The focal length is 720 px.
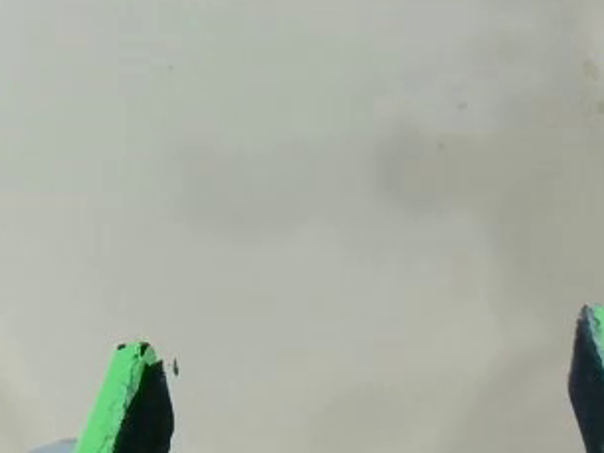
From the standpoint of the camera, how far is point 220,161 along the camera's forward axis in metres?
0.48

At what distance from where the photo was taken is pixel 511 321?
428 mm

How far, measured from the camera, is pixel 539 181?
0.41 metres

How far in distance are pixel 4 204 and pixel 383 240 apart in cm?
30.3

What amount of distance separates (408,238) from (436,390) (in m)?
0.10

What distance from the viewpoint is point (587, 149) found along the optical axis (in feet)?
1.32

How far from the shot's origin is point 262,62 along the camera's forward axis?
1.507ft

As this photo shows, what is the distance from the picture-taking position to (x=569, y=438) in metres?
0.42

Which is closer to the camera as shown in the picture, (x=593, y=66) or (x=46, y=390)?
(x=593, y=66)

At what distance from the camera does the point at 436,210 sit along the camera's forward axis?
435mm

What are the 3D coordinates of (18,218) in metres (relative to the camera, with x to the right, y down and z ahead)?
(-0.223, -0.005, 0.540)

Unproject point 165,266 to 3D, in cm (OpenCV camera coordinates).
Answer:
(-9.5, 2.8, 49.9)

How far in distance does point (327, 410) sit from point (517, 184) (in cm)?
19.1

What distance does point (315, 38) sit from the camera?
446 mm

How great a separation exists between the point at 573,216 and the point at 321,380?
192 mm

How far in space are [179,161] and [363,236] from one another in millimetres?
137

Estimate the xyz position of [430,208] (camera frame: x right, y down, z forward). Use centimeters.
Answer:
(7.9, -1.0, 43.6)

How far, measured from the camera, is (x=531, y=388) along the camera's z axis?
42.8 centimetres

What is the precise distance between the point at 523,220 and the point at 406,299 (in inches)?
3.44
